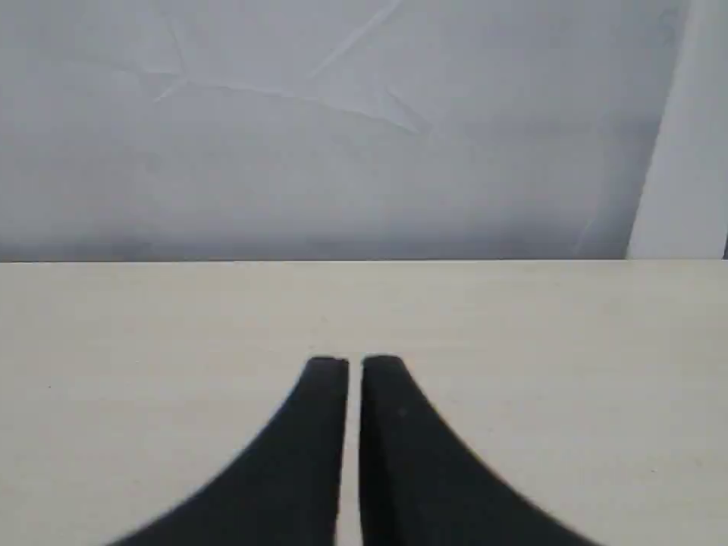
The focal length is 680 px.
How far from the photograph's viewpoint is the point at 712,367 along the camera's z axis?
1.692 feet

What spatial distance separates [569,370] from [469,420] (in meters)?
0.101

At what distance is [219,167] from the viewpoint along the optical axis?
68.1 cm

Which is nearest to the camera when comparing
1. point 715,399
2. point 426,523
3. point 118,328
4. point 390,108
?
point 426,523

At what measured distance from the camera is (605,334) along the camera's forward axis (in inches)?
21.97

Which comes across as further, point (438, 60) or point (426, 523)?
point (438, 60)

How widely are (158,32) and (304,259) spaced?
26.6 centimetres

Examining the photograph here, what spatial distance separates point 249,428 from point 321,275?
234 millimetres

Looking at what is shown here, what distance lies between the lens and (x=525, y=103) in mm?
650

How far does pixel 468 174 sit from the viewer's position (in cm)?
68.2

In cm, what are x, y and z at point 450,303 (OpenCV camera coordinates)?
(7.6, 2.7, 60.1)

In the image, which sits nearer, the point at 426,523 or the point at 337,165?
the point at 426,523

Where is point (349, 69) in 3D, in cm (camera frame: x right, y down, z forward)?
(-1.3, -19.3, 63.7)

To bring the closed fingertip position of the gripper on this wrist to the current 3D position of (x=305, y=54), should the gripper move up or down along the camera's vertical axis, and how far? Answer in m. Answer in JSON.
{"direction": "up", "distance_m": 0.229}

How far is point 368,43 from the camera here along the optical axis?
0.627 meters

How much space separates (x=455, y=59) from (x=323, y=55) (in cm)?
12.3

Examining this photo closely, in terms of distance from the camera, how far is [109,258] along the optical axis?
72.7 cm

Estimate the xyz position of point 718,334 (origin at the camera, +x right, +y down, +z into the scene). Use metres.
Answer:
(0.285, 0.049, 0.559)

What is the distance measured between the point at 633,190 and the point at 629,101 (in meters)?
0.091

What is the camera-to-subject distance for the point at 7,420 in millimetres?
448

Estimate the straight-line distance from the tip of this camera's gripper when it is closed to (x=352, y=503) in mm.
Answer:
295

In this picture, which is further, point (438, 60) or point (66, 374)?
point (438, 60)

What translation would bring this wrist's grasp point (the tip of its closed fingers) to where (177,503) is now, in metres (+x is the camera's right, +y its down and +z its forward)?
(-0.104, 0.106, 0.263)

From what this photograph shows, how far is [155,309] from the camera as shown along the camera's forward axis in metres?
0.588

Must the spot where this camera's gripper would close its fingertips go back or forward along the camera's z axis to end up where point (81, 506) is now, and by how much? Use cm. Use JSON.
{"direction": "forward", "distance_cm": 26.0}

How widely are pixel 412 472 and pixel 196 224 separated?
0.661 m

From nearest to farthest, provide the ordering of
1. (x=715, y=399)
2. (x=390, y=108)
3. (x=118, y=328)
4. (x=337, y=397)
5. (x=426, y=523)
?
(x=426, y=523)
(x=337, y=397)
(x=715, y=399)
(x=118, y=328)
(x=390, y=108)
